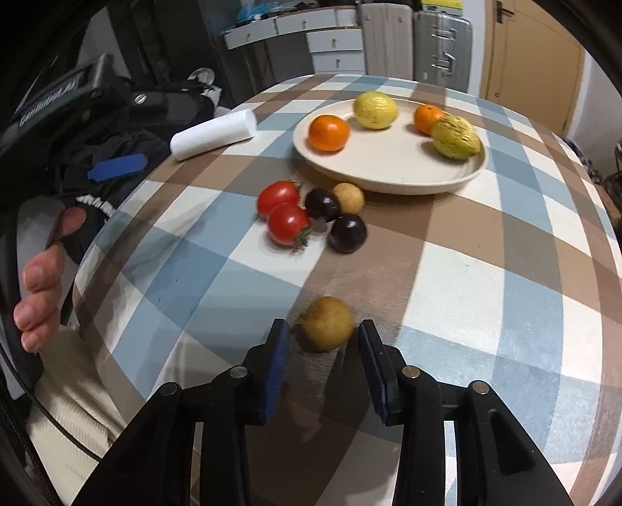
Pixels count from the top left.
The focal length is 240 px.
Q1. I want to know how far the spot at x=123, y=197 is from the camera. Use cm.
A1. 42.2

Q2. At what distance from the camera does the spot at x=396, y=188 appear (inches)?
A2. 6.3

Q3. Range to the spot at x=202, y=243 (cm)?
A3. 18.9

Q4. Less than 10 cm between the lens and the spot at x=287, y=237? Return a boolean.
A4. false

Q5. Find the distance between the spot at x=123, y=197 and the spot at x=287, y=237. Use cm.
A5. 56.8

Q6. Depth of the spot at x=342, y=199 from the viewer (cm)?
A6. 16.3

